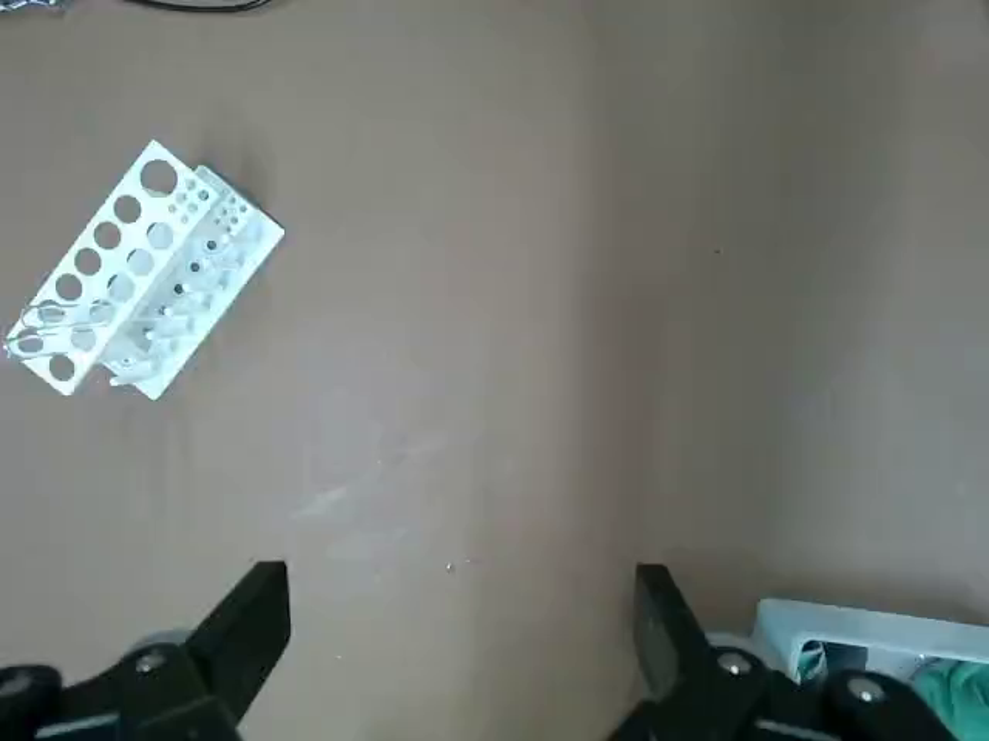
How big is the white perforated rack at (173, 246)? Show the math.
True size ≈ 24.0 cm
Edge pixels: (60, 393), (223, 181)
Size in pixels = sqrt((223 - 60)^2 + (393 - 181)^2) = 267 px
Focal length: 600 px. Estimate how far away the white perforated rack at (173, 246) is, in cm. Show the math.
Distance = focal length * true size / size in pixels = 600 * 24.0 / 267 = 53.9 cm
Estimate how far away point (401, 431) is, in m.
0.618
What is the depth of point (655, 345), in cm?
60.7
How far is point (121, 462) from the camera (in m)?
0.621
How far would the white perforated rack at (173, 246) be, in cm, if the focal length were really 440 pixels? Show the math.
Distance = focal length * true size / size in pixels = 440 * 24.0 / 267 = 39.6 cm
